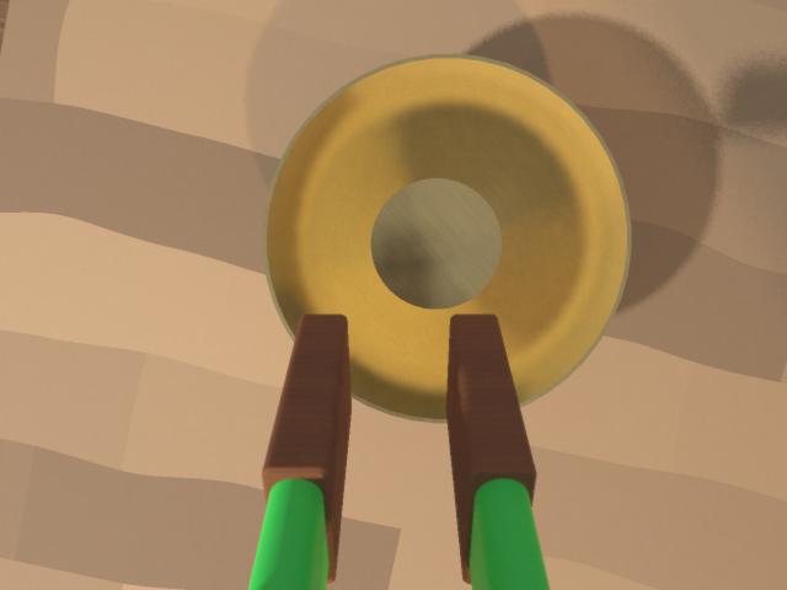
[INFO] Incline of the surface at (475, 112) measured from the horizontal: 60 deg
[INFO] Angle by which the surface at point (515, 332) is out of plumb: 35 deg
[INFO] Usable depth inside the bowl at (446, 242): 7 cm
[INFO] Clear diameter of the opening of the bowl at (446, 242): 13 cm
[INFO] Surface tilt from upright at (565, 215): 34 deg
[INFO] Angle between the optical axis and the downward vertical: 4 deg
